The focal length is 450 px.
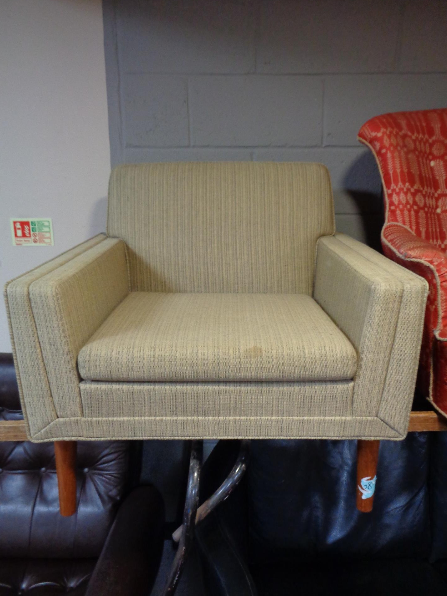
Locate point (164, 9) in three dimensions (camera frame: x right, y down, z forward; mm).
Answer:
(-185, -913, 1405)

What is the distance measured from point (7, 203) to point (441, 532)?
5.73 ft

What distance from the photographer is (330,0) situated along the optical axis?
4.59 feet

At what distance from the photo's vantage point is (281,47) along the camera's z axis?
1435mm

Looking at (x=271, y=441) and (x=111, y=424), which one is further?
(x=271, y=441)

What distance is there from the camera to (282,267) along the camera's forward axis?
1.30 m

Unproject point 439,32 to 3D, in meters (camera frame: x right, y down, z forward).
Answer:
(0.70, -0.86, 1.43)

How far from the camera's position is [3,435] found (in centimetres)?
92

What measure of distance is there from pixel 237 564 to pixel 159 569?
1.44 ft

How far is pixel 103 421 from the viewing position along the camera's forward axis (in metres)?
0.89

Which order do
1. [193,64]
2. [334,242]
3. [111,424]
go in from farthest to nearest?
1. [193,64]
2. [334,242]
3. [111,424]

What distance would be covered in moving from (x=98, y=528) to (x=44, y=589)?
182mm

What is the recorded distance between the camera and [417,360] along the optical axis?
2.83ft

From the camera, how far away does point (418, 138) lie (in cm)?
127

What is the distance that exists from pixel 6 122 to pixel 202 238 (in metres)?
0.80

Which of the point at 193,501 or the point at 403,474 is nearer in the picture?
the point at 193,501

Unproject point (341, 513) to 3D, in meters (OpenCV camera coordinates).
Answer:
(0.35, 0.64, 1.33)

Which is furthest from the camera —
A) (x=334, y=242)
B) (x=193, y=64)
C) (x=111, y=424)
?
(x=193, y=64)

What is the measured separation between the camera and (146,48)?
1431 mm

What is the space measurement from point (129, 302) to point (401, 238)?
70 centimetres

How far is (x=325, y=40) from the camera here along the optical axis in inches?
56.3

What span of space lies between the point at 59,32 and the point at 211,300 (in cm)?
101
